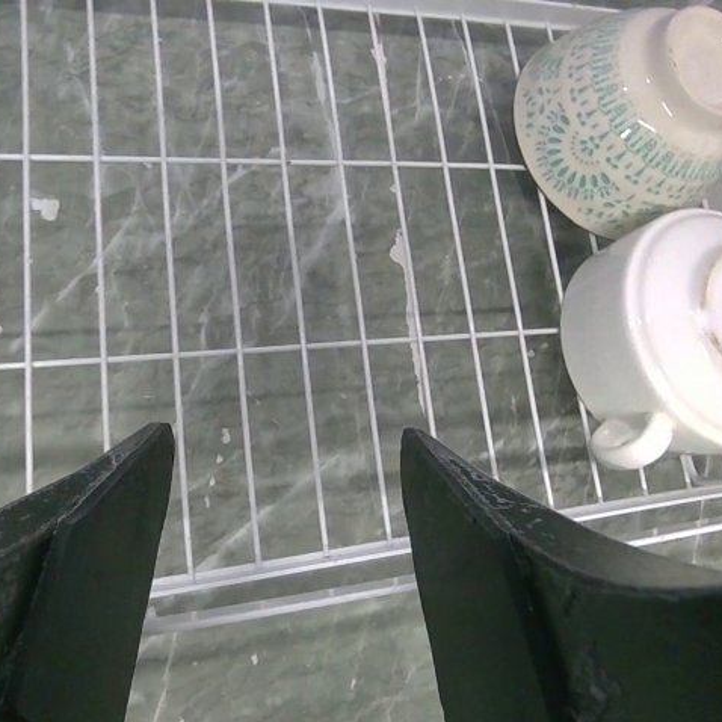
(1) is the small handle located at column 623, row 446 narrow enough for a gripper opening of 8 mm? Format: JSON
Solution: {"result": false}
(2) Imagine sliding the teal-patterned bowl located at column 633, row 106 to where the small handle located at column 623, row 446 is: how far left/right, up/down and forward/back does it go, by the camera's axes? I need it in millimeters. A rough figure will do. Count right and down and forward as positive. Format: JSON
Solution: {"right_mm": -11, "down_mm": 145, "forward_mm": -11}
